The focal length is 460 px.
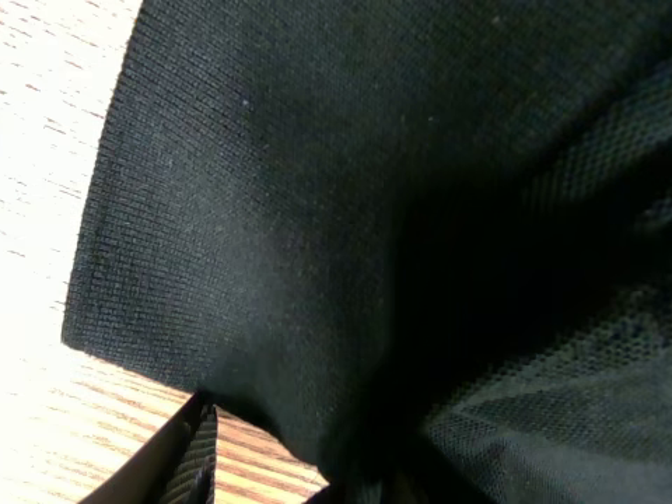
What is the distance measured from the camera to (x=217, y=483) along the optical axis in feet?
0.368

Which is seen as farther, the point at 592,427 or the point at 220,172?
the point at 592,427

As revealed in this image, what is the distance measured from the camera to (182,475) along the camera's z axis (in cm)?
6.6

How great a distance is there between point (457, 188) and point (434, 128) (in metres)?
0.012

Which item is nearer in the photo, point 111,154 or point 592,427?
point 111,154

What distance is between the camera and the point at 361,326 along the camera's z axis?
92 millimetres

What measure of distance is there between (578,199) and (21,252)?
101mm

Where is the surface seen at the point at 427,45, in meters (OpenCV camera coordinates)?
(0.014, -0.033, 0.074)

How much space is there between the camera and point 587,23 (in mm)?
74

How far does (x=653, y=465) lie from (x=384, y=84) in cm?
11.0

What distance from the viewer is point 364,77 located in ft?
0.247

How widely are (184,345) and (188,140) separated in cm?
4.2

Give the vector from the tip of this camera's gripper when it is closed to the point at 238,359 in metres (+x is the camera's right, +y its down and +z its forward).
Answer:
(-0.011, -0.011, 0.001)

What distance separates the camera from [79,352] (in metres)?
0.091

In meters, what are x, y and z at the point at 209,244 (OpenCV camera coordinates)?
(-0.025, -0.001, 0.086)

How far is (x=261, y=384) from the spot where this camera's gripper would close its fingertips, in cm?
0.9

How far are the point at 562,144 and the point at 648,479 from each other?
9.3 centimetres

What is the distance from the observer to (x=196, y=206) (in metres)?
0.083

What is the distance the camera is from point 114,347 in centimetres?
9.1

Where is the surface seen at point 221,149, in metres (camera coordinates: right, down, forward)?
(-0.020, -0.018, 0.080)

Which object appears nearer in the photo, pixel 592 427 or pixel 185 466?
pixel 185 466

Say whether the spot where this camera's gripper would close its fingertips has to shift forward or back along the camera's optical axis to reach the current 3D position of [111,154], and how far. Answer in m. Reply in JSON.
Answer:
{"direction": "back", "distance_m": 0.019}

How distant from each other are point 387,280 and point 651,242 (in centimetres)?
4.5

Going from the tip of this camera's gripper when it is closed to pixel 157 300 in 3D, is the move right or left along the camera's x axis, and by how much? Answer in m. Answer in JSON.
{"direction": "left", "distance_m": 0.026}

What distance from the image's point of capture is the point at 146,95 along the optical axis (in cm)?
7.4
